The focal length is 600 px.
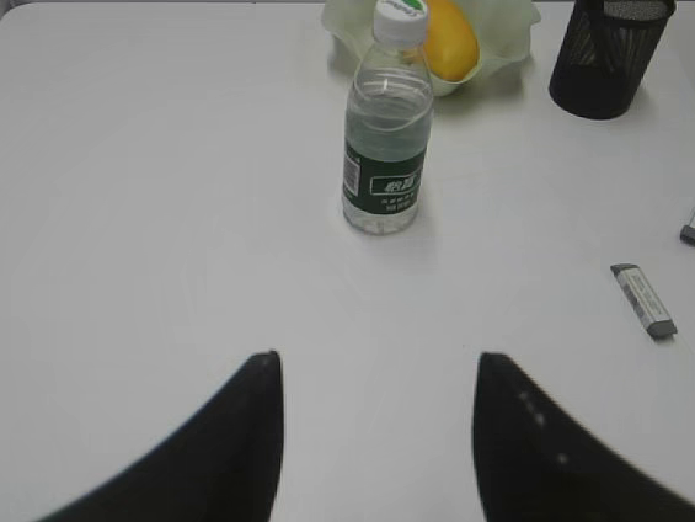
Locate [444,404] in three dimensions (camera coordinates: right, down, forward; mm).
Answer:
(60, 88, 375)

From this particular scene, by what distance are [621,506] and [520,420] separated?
2.2 cm

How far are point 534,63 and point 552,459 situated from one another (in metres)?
0.60

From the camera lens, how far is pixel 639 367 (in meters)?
0.40

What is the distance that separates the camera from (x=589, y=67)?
1.717 ft

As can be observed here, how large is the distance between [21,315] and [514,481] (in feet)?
1.29

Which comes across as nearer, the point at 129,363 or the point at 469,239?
the point at 129,363

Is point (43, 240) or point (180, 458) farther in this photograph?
point (43, 240)

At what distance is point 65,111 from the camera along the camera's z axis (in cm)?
53.6

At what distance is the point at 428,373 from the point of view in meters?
0.39

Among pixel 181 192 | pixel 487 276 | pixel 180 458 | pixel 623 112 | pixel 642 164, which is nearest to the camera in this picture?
pixel 180 458

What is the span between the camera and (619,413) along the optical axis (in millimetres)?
376

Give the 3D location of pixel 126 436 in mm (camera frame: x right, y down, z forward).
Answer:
(-127, 100, 358)

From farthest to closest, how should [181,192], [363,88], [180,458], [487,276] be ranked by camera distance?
[181,192]
[487,276]
[363,88]
[180,458]

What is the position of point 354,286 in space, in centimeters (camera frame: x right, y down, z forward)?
(0.5, 1.8, 42.9)

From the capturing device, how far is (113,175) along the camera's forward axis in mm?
488

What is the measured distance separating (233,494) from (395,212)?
36.4 cm

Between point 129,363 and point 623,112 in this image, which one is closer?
point 129,363

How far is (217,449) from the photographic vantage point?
0.277 ft

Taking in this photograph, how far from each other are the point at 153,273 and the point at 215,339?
0.238 ft

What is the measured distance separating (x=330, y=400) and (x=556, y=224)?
23.0 centimetres

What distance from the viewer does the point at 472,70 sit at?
21.05 inches

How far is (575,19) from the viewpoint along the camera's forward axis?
520 millimetres
